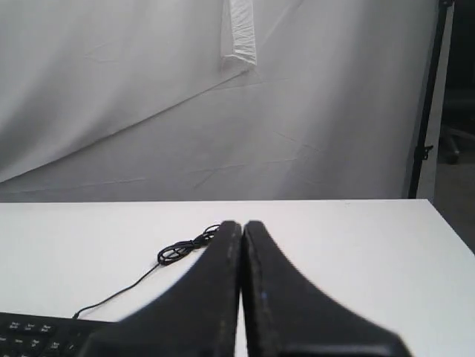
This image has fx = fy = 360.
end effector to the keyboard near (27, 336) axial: 8.1 inches
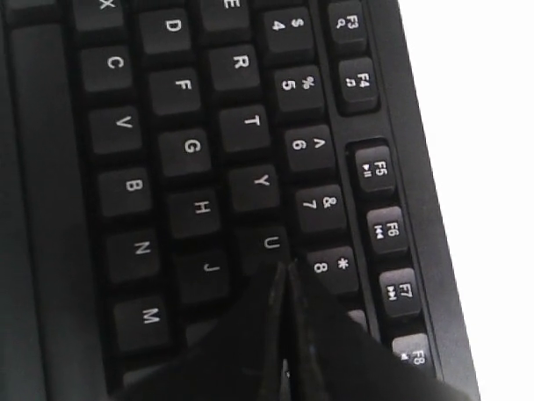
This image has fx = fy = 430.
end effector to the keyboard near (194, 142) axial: 1.1 inches
